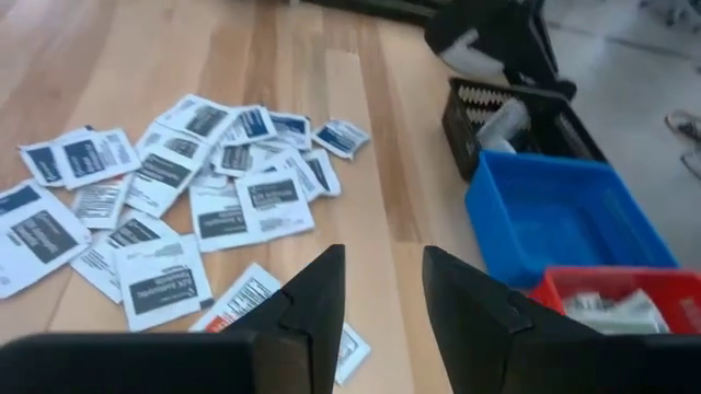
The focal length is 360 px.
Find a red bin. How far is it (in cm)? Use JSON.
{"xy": [670, 286], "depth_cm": 28.6}
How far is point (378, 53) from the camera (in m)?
0.467
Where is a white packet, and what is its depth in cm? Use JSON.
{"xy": [167, 291], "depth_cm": 23.0}
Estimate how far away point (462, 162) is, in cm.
35.9
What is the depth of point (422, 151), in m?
0.375
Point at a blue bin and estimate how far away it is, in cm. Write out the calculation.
Pixel: (559, 217)
Opposite edges: (473, 224), (633, 201)
Size in pixels = sqrt((633 - 473)^2 + (224 - 201)^2) = 162 px
Real size ≈ 15.1 cm
Distance = focal length * real size / size in pixels = 360 * 15.1 / 162 = 33.6 cm
